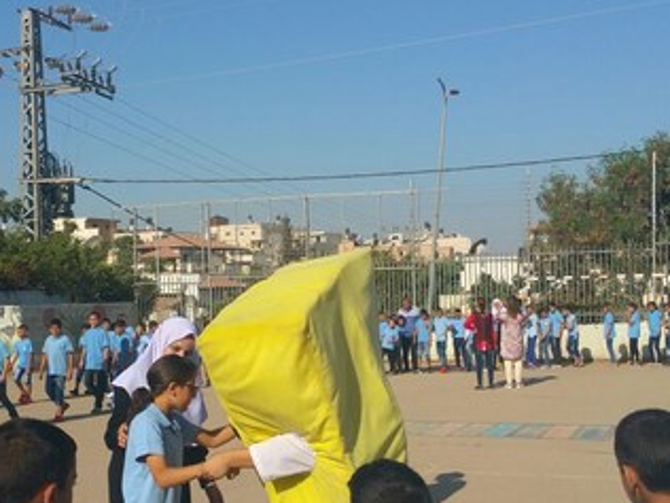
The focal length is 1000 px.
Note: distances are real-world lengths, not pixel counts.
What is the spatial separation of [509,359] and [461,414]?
11.7ft

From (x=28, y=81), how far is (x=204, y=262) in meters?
14.9

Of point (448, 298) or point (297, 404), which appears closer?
point (297, 404)

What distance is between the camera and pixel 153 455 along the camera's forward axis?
177 inches

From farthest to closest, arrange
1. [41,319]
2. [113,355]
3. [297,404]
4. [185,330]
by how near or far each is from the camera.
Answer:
[41,319] → [113,355] → [185,330] → [297,404]

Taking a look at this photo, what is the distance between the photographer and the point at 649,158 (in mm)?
33746

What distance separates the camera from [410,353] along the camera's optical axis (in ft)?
78.7

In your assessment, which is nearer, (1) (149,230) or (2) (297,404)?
(2) (297,404)

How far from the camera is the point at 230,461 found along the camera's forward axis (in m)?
4.14

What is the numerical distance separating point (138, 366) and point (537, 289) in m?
21.1

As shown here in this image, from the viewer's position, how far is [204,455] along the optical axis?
541 centimetres

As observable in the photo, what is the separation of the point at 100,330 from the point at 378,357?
45.5 ft

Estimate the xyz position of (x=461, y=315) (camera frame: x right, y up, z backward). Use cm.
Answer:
(303, -154, -2421)

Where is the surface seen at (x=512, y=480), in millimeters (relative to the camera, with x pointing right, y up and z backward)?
(1770, -2293, -10000)

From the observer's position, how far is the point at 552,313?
24.1 meters

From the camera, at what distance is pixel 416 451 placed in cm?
1202

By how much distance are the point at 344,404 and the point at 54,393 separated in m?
13.0

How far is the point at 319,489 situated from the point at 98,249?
1319 inches

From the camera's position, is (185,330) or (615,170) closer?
(185,330)

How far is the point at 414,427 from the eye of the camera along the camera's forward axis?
14.0 metres

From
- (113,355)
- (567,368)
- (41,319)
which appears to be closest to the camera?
(113,355)

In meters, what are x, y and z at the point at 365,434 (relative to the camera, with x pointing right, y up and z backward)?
(0.13, -0.75, -4.12)

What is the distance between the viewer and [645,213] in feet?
111
